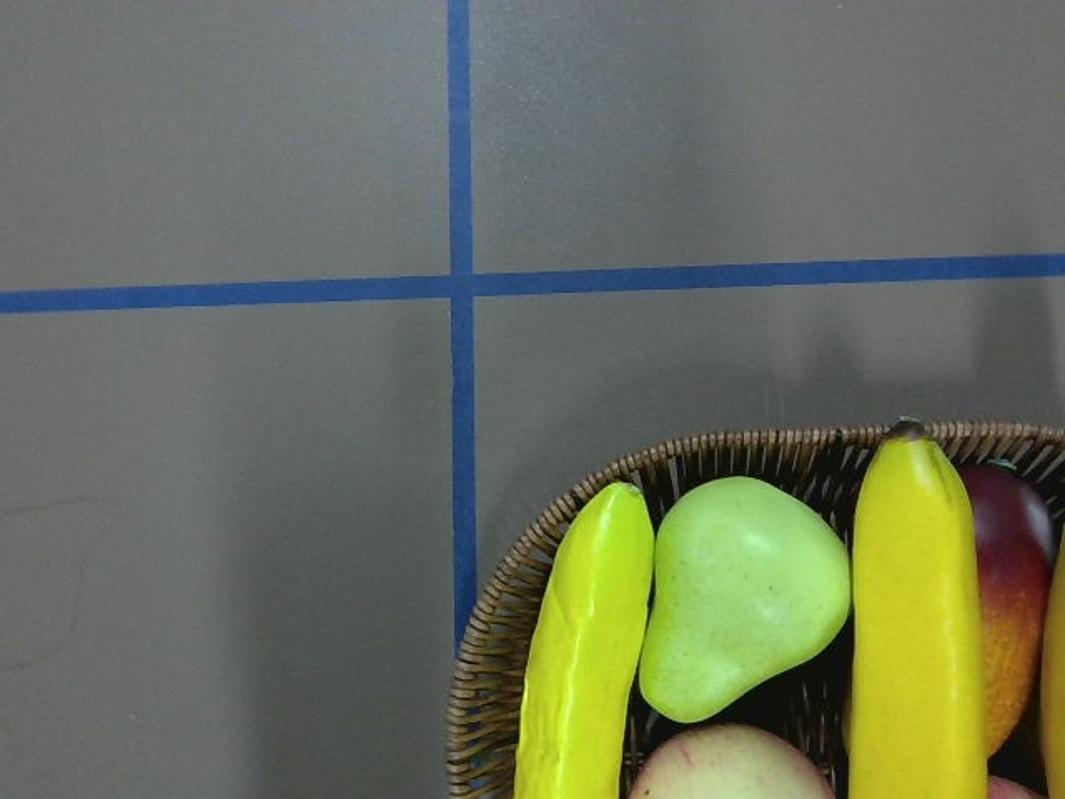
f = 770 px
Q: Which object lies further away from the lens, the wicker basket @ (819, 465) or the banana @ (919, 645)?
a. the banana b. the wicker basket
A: b.
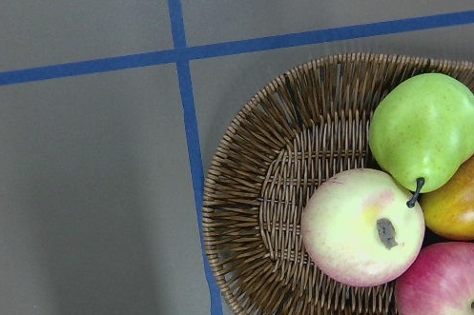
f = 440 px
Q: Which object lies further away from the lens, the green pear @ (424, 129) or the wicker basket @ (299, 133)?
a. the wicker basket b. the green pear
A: a.
